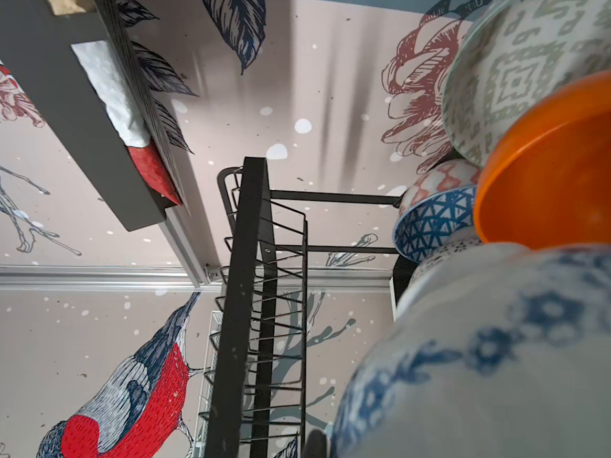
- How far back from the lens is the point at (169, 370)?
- around 28.6 inches
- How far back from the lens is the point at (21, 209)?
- around 25.3 inches
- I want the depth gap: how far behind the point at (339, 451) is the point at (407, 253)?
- around 9.2 inches
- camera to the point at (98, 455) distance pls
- around 25.8 inches
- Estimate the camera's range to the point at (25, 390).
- around 27.7 inches
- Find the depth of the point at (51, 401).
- around 27.4 inches
